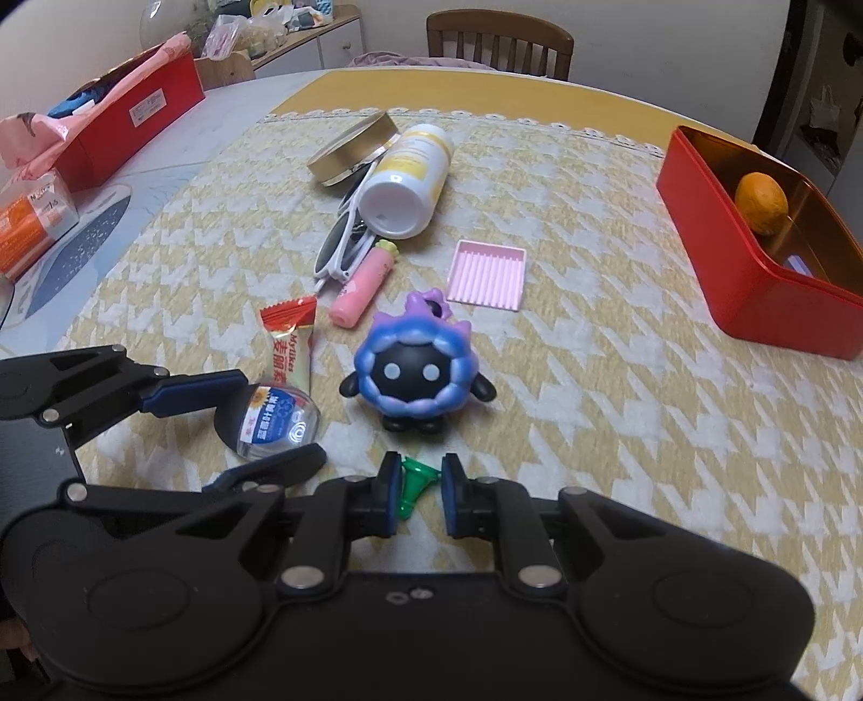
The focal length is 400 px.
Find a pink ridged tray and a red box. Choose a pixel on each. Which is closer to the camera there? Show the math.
Pink ridged tray: at (488, 275), depth ≈ 22.9 cm
Red box: at (755, 291), depth ≈ 16.8 cm
Depths: 16.8 < 22.9
Closer: red box
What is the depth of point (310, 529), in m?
0.071
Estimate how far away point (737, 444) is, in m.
0.165
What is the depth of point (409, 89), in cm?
41.3
